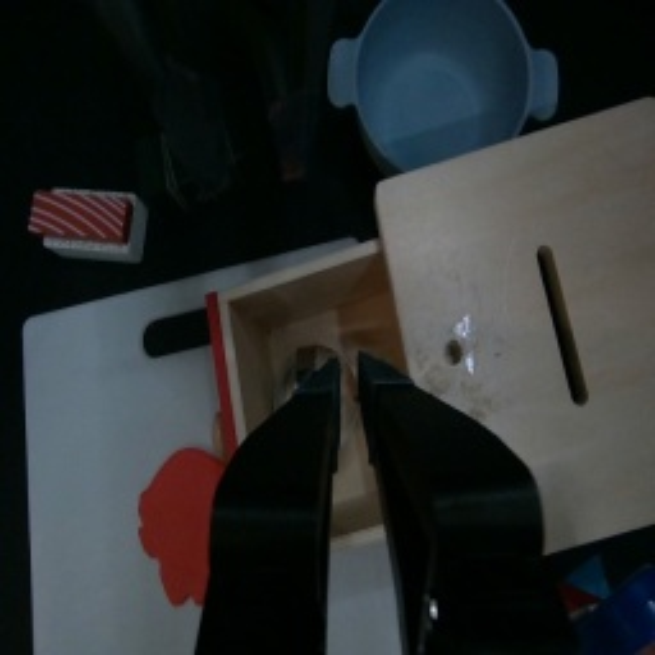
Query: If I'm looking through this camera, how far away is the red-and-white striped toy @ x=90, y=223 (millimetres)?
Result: Close to 293 mm.
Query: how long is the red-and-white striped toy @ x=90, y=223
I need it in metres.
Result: Roughly 0.083 m.
